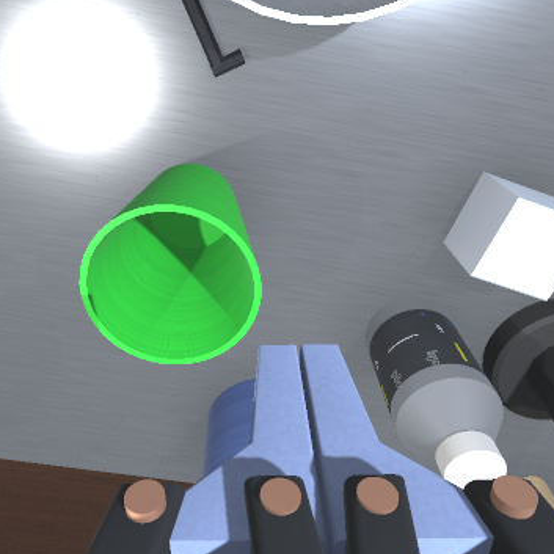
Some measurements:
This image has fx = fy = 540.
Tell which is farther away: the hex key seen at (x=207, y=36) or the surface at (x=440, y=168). surface at (x=440, y=168)
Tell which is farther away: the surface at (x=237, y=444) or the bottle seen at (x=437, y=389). surface at (x=237, y=444)
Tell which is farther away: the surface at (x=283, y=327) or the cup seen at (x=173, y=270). surface at (x=283, y=327)
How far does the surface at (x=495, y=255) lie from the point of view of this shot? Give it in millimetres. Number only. 301
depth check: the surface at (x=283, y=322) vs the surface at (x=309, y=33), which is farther surface at (x=283, y=322)
